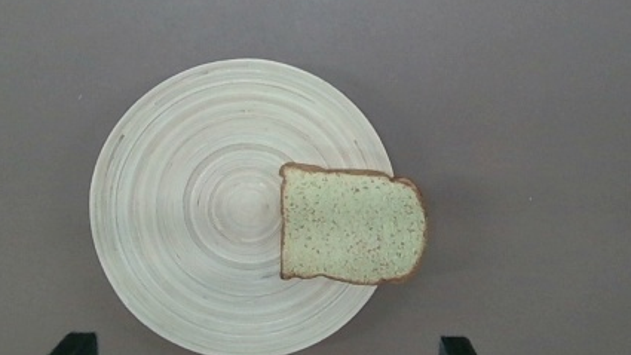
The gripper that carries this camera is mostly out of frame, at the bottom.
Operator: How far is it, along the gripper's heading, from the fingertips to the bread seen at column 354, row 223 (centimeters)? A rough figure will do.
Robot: 38 centimeters
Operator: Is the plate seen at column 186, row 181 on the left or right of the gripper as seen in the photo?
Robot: Left
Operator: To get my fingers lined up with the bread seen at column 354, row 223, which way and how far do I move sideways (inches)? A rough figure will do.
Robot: Right: 2 inches
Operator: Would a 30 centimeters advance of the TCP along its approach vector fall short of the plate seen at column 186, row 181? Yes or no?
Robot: Yes
